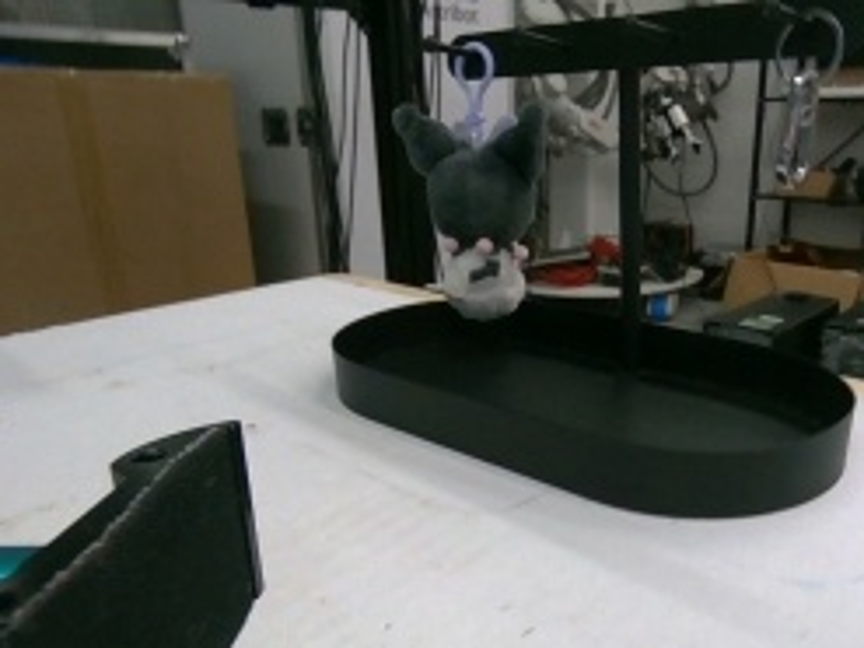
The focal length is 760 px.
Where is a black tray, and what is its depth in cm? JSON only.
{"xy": [687, 460], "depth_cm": 29.5}
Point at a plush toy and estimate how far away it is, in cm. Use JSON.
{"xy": [480, 173], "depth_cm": 43.8}
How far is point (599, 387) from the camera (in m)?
0.44
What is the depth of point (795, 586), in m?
0.26
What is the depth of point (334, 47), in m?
1.76
